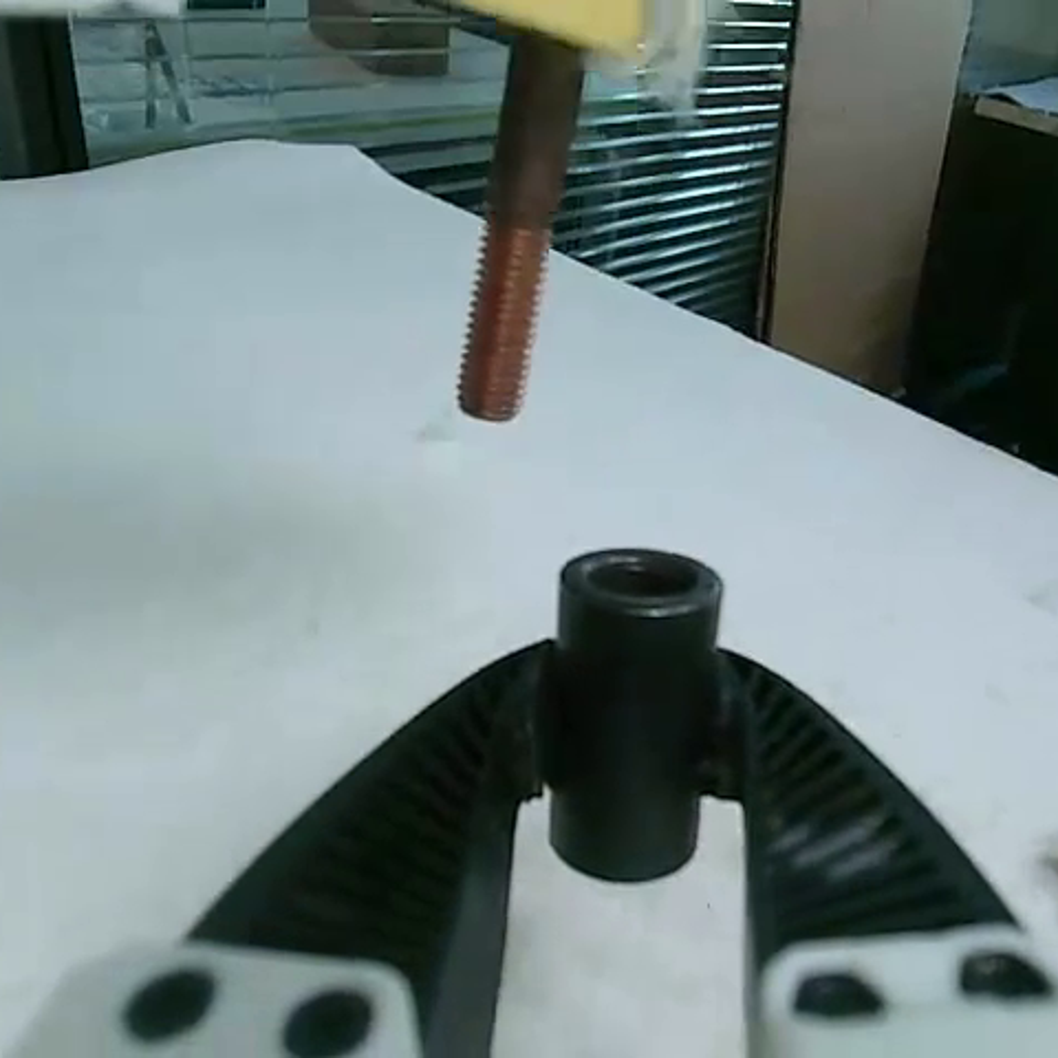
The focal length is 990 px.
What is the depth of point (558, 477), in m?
0.389
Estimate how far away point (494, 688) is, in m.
0.120
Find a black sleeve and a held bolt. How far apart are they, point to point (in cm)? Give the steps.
Black sleeve: at (640, 713), depth: about 11.8 cm
Held bolt: at (510, 245), depth: about 12.2 cm
Gap in the image plane: about 5.9 cm
Depth gap = 12.2 - 11.8 = 0.4 cm
Straight-line distance = sqrt(gap in the image plane^2 + depth gap^2) = sqrt(5.9^2 + 0.4^2) = 5.9 cm
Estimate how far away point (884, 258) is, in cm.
135.1
